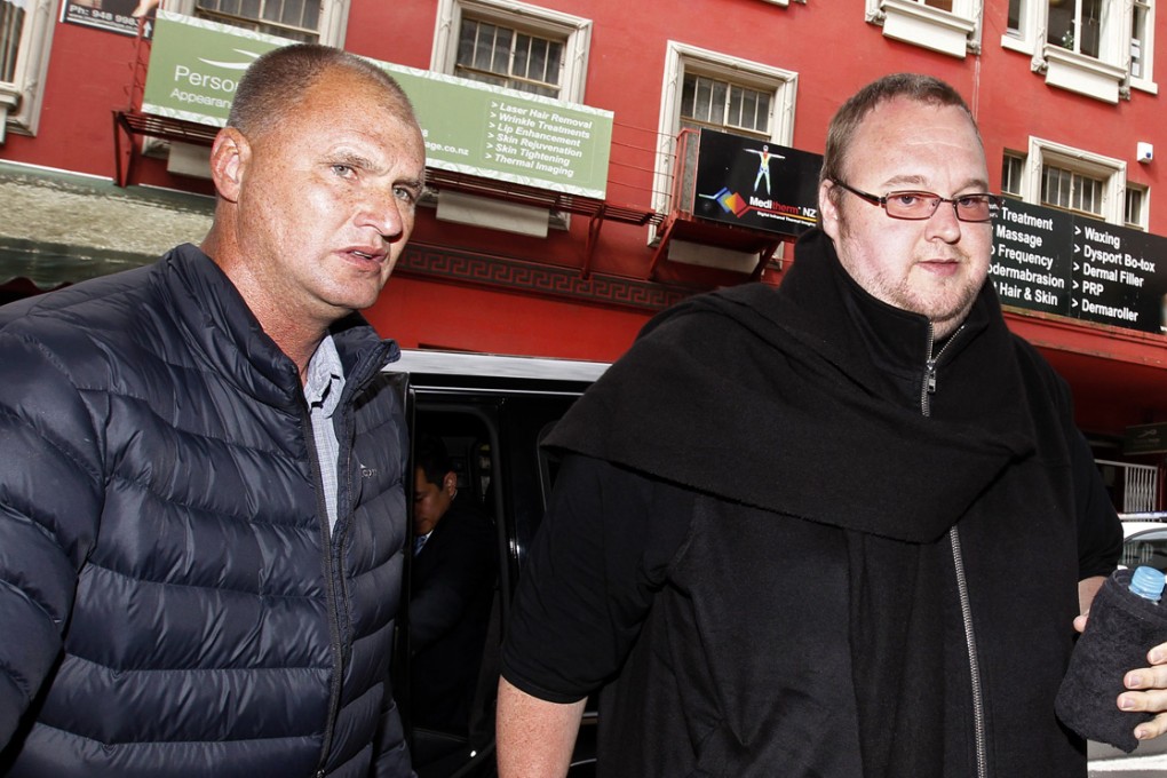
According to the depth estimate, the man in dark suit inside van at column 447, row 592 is 4.12 metres from the camera.
